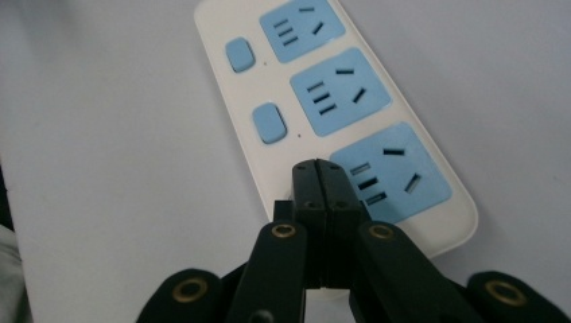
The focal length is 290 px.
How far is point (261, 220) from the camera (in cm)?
14.4
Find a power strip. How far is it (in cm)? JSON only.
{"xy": [318, 105], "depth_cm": 12.5}
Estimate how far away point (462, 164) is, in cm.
13.2
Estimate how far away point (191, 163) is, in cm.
16.4
